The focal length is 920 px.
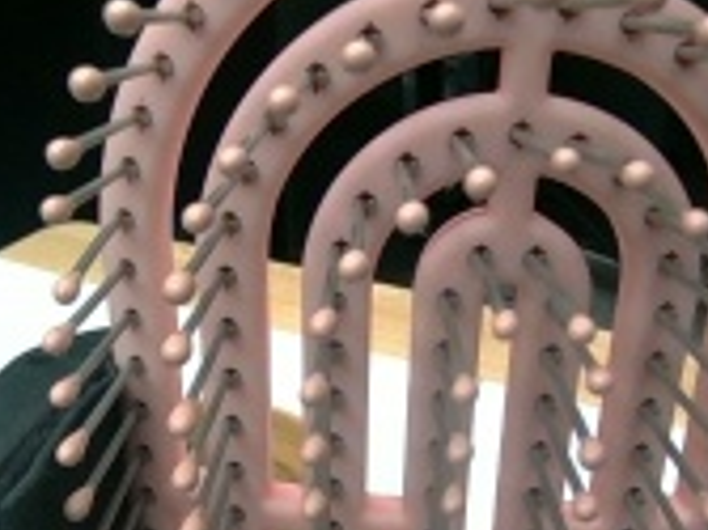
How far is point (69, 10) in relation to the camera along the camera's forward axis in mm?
1551

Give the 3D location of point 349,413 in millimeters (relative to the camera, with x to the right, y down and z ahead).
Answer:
(0, 15, 91)

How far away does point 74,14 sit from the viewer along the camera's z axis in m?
1.556

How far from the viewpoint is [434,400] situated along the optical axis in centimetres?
8.9

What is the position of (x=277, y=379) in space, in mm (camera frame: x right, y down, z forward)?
(-37, 57, 453)

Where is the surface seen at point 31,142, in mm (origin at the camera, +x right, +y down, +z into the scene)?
(-525, -197, 1562)

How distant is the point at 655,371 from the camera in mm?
88

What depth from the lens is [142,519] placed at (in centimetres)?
8.8

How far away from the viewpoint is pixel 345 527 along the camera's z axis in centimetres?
9.3

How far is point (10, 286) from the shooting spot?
569 mm

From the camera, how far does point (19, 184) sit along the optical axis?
155.6 centimetres

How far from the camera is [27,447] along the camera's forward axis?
76 mm
